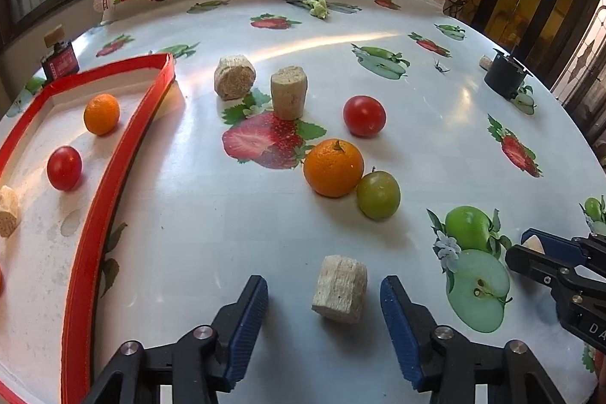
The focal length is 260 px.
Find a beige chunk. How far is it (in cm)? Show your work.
Position in the image: (342, 281)
Edges: (317, 283), (364, 295)
Apparent size = √((364 − 317)² + (295 − 283)²) = 49 px
Actual size ≈ 2.2 cm
Distance from the camera = focal length × actual size ÷ apparent size = 260 × 2.2 ÷ 49 = 11.7 cm
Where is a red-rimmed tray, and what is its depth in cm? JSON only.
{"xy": [102, 213], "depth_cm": 10.8}
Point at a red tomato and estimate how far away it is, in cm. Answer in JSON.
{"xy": [363, 113], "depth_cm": 17.7}
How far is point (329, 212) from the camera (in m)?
0.155
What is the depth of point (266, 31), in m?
0.286
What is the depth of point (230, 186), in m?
0.154
